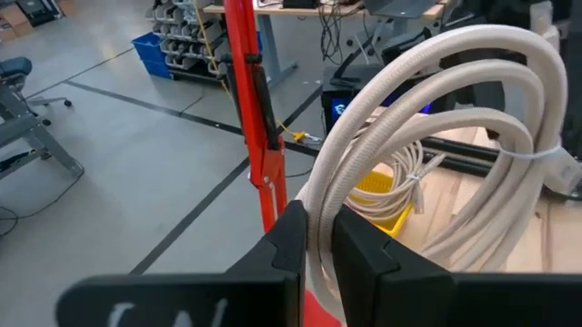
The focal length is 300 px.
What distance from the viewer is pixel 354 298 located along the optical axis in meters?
0.076

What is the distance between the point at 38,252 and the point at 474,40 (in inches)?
94.50

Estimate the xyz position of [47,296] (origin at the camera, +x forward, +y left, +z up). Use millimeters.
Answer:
(1541, 1300, -690)

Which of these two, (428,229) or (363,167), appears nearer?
(363,167)

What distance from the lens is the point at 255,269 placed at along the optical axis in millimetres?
60

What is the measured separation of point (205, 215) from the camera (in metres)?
1.784

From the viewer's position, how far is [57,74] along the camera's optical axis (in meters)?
3.919

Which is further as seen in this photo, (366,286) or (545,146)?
(545,146)

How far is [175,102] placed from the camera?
9.679 ft

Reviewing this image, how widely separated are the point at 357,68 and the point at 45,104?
147.89 inches

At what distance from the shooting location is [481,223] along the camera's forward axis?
0.140 m

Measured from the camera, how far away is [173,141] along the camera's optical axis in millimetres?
2442

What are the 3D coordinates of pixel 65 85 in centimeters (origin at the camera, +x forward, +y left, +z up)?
(373.4, 293.0, 103.3)

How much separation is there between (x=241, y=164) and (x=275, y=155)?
1.845m

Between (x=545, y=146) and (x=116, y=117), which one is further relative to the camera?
(x=116, y=117)

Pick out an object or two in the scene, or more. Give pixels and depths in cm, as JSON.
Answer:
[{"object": "coil", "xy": [436, 118], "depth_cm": 10.7}]

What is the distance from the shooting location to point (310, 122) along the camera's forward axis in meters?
2.341

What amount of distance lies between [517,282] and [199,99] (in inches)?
122.57
